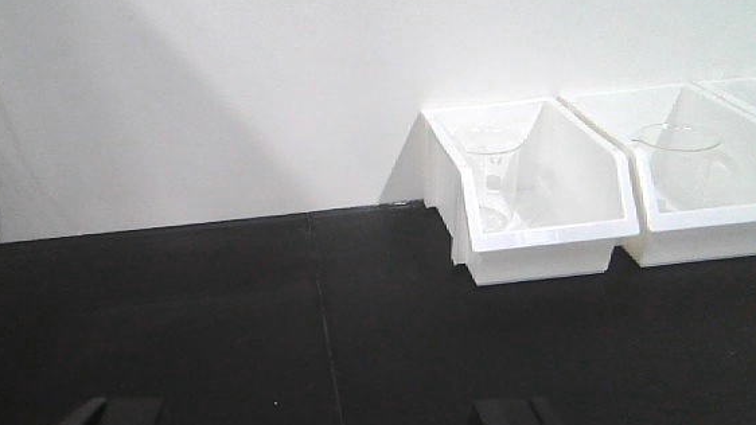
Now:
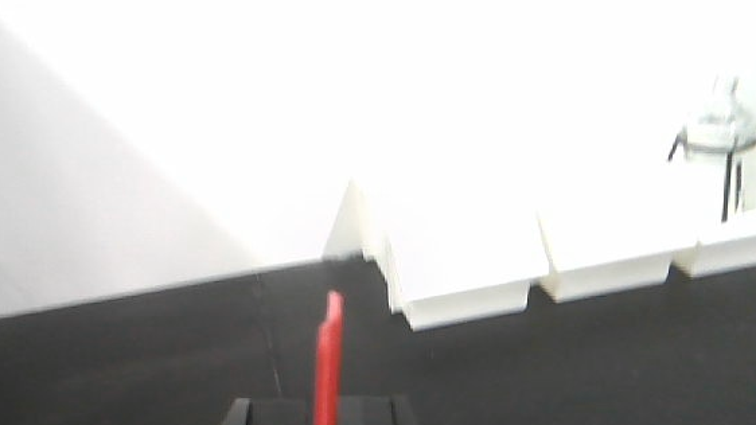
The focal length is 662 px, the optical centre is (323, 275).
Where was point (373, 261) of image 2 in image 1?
[434, 208]
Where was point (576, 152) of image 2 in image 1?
[673, 102]
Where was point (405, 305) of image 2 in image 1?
[471, 257]
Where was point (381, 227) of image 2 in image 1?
[451, 171]
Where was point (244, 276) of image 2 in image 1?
[294, 216]
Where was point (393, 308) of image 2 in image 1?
[456, 260]
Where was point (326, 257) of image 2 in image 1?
[383, 201]
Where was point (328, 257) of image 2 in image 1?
[386, 201]
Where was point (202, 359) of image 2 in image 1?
[247, 300]
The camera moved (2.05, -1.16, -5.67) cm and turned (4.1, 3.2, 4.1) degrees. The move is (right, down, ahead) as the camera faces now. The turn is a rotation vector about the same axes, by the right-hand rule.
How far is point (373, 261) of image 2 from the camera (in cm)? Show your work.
In image 1: (434, 208)
Lens distortion: small
Without the rotation = (434, 208) rotated by (-4.1, -3.2, -4.1) degrees = (393, 250)
Shift in x = 393 − 373 = 20 px
Pixels from centre = 393 − 323 = 70 px
Depth = (focal length × move right − pixels from centre × move ahead) ÷ shift = (662 × 2.05 − 70 × (-5.67)) ÷ 20 = (1357.1 − (-396.9)) ÷ 20 = 1754 ÷ 20 = 87.7 cm
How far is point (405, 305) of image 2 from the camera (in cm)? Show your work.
In image 1: (471, 257)
Lens distortion: small
Without the rotation = (471, 257) rotated by (-4.1, -3.2, -4.1) degrees = (433, 295)
Shift in x = 433 − 405 = 28 px
Pixels from centre = 433 − 323 = 110 px
Depth = (focal length × move right − pixels from centre × move ahead) ÷ shift = (662 × 2.05 − 110 × (-5.67)) ÷ 28 = (1357.1 − (-623.7)) ÷ 28 = 1980.8 ÷ 28 = 70.7 cm
